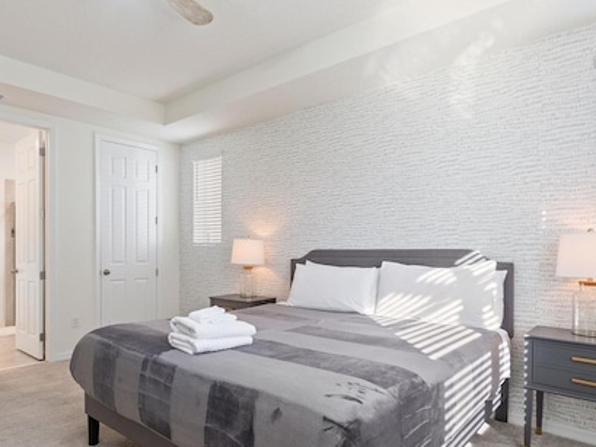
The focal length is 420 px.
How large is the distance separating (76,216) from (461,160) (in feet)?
12.8

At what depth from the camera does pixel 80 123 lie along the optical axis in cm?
462

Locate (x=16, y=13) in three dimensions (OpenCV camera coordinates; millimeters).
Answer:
(-1941, -1440, 2927)

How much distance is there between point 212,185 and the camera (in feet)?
17.1

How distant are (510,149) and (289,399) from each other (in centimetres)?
246

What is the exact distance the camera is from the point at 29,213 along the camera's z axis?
463cm

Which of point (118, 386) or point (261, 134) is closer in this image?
point (118, 386)

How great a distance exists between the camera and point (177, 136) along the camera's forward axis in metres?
5.23

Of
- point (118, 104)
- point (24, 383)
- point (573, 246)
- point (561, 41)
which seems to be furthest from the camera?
point (118, 104)

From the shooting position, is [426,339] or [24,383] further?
[24,383]

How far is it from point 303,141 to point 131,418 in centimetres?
300

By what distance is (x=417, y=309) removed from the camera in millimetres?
2988

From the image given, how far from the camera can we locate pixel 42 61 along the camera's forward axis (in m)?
3.66

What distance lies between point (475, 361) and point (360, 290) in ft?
4.08

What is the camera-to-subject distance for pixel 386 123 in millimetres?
3649

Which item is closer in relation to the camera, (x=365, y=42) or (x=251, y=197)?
(x=365, y=42)

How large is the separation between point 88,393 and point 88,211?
9.18 ft

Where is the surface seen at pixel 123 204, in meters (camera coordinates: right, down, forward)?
(-2.10, -0.22, 5.02)

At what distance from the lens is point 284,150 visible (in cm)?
443

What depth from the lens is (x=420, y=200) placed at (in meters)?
3.43

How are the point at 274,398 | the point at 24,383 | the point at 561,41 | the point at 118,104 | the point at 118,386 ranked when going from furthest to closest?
the point at 118,104
the point at 24,383
the point at 561,41
the point at 118,386
the point at 274,398

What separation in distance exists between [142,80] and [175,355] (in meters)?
3.13

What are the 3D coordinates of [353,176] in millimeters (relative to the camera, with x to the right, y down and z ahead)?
(492, -416, 3866)
